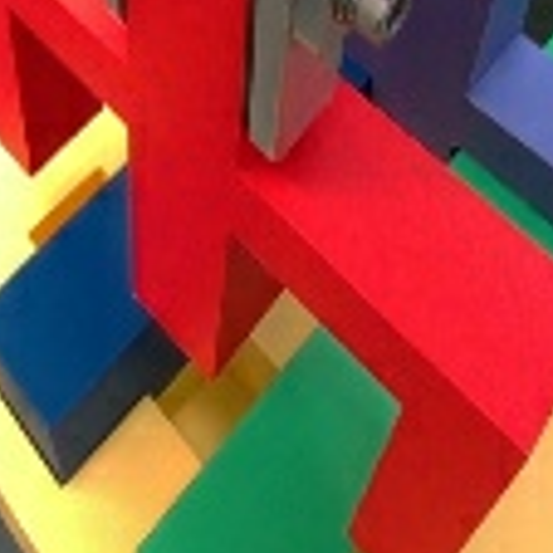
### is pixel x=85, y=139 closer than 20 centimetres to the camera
nope

